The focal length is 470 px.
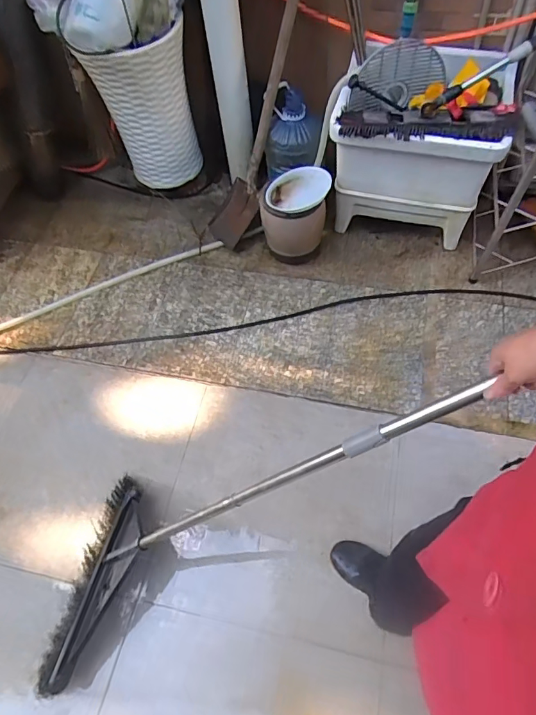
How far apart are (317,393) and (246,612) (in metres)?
0.593

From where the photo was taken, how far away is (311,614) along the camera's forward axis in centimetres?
113.4

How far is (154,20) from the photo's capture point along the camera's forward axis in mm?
1289

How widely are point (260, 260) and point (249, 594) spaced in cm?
103.2

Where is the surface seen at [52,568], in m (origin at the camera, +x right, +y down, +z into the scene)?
(-0.542, 0.528, 1.228)

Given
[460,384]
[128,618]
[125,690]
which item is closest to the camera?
[125,690]

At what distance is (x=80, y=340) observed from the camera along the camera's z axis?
1549 millimetres

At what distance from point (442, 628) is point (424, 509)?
853 mm

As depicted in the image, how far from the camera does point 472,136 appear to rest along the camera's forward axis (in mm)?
1209

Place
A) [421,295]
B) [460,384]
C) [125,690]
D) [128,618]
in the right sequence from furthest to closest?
[421,295], [460,384], [128,618], [125,690]

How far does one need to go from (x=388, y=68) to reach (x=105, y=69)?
812 millimetres

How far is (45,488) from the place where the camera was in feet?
4.389

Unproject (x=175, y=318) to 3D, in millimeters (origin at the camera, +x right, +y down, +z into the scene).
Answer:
(-308, -135, 1572)

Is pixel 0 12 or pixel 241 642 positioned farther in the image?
pixel 0 12

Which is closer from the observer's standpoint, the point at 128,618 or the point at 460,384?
the point at 128,618

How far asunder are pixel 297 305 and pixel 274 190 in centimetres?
37.9

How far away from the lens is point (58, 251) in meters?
1.763

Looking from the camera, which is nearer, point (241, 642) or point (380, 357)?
point (241, 642)

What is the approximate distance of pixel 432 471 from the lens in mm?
1294

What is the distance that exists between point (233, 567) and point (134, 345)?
0.735 m

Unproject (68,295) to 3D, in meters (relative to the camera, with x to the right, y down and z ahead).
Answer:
(-0.699, -0.221, 1.649)

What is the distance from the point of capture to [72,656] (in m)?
1.135

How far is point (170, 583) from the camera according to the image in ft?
3.937
